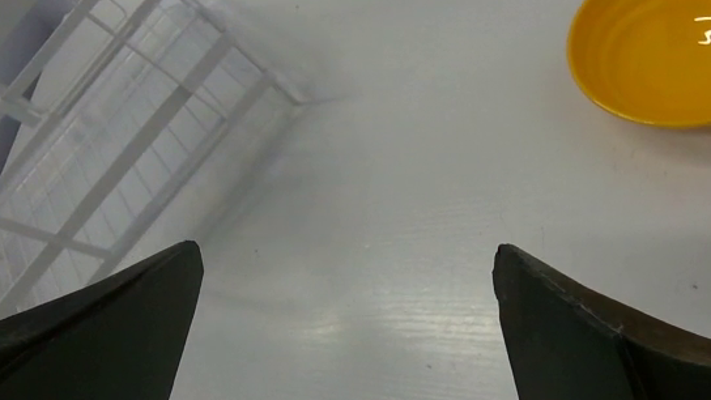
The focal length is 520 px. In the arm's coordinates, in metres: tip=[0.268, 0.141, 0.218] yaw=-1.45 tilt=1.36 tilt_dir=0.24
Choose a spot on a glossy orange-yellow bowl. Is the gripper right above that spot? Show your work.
Glossy orange-yellow bowl: at (669, 41)
Going straight down, the gripper lands at: (524, 355)
Offset right in the image: about 0.122 m
Offset up in the image: about 0.185 m
Image right, in the arm's axes = (cos(yaw), sin(yaw)) = (cos(-1.45), sin(-1.45)) = (0.121, -0.993)
Image up, in the arm's axes = (-sin(yaw), cos(yaw)) = (0.993, 0.121)
Move = offset right * image right + offset up * image up = 0.122 * (0.121, -0.993) + 0.185 * (0.993, 0.121) = (0.198, -0.099) m
Goal = tip + move = (0.268, 0.141) + (0.198, -0.099) = (0.466, 0.042) m
Length of the move = sqrt(0.198^2 + (-0.099)^2) = 0.221 m
Lined up (within 0.02 m)? 0.221 >= 0.02, so no
